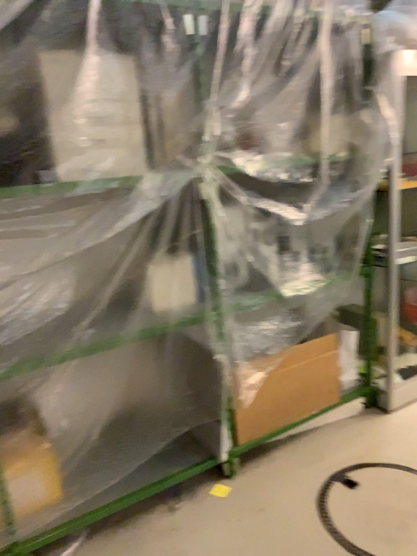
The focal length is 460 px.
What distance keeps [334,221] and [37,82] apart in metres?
1.42

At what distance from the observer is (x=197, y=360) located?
2.12 meters

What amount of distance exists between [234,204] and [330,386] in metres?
1.21

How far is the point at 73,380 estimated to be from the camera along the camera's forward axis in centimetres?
176

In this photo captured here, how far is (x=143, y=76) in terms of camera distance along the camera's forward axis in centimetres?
181

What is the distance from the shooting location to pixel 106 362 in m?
1.82

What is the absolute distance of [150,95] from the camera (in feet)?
6.12

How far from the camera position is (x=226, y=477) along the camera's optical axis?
2.32 metres

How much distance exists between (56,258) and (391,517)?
5.78 ft

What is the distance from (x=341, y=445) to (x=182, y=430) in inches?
37.2

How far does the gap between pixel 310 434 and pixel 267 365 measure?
620mm

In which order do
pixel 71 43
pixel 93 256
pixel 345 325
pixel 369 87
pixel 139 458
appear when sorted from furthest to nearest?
pixel 345 325, pixel 369 87, pixel 139 458, pixel 93 256, pixel 71 43

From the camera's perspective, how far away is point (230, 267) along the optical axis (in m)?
2.14

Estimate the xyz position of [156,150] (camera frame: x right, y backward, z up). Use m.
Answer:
(-0.22, -1.94, 0.51)

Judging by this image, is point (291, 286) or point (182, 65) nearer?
point (182, 65)

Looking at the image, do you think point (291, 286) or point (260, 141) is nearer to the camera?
point (260, 141)

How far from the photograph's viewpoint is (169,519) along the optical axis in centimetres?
210

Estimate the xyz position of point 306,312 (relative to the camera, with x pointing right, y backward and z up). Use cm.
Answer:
(49, -231, -20)

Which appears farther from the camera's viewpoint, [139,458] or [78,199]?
[139,458]

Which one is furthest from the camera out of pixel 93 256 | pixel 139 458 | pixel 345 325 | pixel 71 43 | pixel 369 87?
pixel 345 325

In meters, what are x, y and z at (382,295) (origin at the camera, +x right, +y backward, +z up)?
(1.18, -3.10, -0.16)

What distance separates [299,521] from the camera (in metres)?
2.01

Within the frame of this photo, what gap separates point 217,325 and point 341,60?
1381 mm
